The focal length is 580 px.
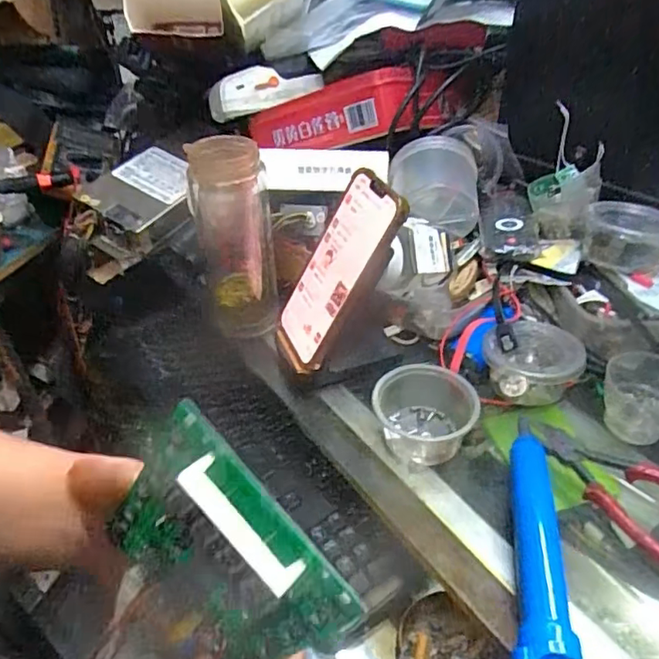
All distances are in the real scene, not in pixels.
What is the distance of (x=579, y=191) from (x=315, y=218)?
246 mm

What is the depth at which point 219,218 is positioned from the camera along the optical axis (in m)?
0.505

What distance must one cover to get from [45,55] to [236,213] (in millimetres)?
547

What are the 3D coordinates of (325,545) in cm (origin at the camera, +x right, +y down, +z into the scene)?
(-0.3, 18.7, 49.8)

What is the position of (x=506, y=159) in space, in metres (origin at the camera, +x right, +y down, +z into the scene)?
(0.185, -0.178, 0.605)

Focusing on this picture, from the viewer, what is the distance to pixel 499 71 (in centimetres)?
60.1

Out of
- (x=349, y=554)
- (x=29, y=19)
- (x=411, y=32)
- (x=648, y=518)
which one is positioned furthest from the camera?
(x=29, y=19)

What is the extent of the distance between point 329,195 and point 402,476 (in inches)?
11.25

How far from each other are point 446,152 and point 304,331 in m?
0.212

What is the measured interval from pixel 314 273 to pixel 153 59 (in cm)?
38.7

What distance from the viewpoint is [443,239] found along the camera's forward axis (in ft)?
1.684

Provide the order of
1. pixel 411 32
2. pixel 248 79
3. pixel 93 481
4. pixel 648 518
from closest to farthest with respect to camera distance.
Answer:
pixel 93 481, pixel 648 518, pixel 411 32, pixel 248 79

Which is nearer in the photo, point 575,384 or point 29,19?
point 575,384

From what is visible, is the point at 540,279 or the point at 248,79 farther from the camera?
the point at 248,79

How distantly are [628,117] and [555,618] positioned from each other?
522mm

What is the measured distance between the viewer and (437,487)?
420 millimetres

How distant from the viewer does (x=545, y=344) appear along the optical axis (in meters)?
0.483

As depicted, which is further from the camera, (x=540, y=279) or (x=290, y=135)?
(x=290, y=135)

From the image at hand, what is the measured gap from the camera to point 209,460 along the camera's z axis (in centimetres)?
19.6

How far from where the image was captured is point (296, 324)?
0.506 m

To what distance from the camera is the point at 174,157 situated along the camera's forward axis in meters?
0.675

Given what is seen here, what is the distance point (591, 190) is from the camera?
520 millimetres

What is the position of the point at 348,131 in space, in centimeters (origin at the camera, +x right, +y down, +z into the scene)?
(1.9, -20.4, 59.9)
